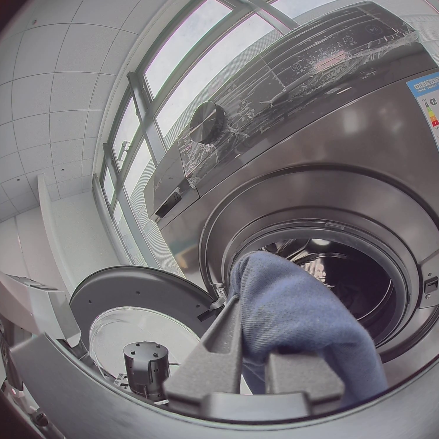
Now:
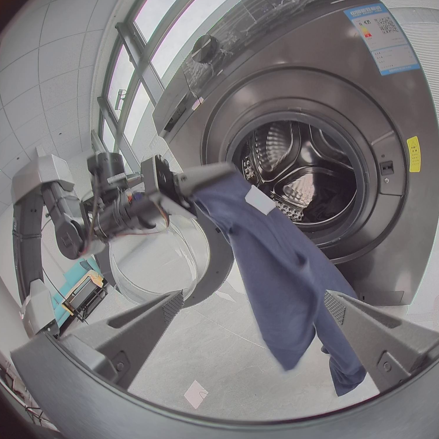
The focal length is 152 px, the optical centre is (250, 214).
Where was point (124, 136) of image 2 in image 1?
[124, 188]
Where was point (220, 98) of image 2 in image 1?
[226, 196]
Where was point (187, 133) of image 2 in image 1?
[182, 225]
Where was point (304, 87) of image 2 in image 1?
[347, 197]
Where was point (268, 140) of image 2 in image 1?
hidden
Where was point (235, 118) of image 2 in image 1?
[245, 224]
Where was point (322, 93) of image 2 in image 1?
[371, 206]
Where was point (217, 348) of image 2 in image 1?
out of view
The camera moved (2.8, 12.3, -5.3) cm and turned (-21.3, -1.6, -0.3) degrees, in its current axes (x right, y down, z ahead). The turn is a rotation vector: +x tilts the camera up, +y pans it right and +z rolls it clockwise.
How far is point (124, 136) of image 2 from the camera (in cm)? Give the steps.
Match in image 1: (124, 188)
Lens distortion: too large to triangulate
Depth by eye ≈ 189.0 cm
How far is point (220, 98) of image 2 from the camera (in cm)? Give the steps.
Match in image 1: (226, 196)
Lens distortion: too large to triangulate
Depth by eye ≈ 24.8 cm
